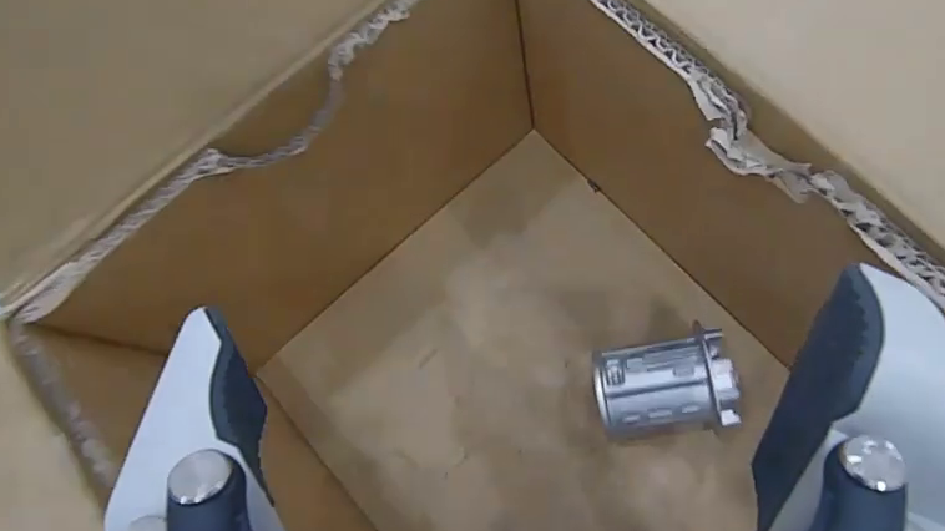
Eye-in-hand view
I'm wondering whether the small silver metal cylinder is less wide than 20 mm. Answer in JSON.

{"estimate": false}

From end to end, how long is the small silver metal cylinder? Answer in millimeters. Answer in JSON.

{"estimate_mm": 69}

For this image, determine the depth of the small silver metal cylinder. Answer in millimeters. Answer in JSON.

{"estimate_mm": 291}

